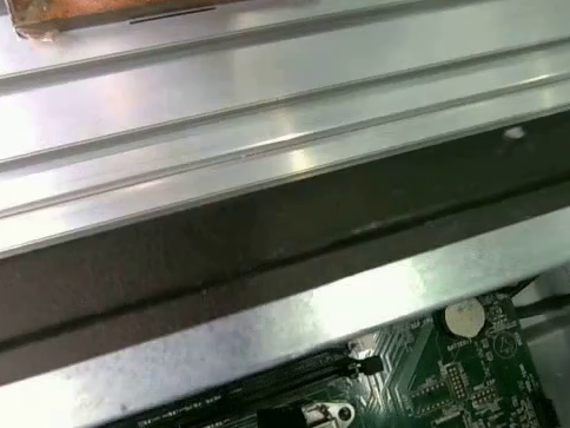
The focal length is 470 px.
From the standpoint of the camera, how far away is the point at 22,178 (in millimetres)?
204

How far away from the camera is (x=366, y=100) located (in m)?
0.250

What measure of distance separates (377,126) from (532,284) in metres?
0.116

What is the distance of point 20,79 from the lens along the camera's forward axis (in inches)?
8.43

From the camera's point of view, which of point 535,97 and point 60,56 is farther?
point 535,97

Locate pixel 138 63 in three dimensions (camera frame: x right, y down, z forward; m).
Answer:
(-0.072, -0.074, 0.229)

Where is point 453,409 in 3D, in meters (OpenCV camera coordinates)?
(0.076, 0.088, 0.208)

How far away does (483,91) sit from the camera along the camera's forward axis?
0.869 ft

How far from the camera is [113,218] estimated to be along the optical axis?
0.680 ft

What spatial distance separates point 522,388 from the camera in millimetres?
218

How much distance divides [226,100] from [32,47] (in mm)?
95

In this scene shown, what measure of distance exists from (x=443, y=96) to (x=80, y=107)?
7.31 inches

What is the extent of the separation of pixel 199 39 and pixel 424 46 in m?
0.123

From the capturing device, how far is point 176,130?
22.5cm

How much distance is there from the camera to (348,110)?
0.807 ft

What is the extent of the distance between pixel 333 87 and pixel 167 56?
0.086m

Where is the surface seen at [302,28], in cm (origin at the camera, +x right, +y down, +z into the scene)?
(0.9, -9.7, 25.4)

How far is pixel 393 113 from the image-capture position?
250mm

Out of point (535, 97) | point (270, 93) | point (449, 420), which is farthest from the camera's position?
point (535, 97)

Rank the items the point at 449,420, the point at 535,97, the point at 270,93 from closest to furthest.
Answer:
1. the point at 449,420
2. the point at 270,93
3. the point at 535,97

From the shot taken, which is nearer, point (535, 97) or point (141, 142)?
point (141, 142)

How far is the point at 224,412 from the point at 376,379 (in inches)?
2.66
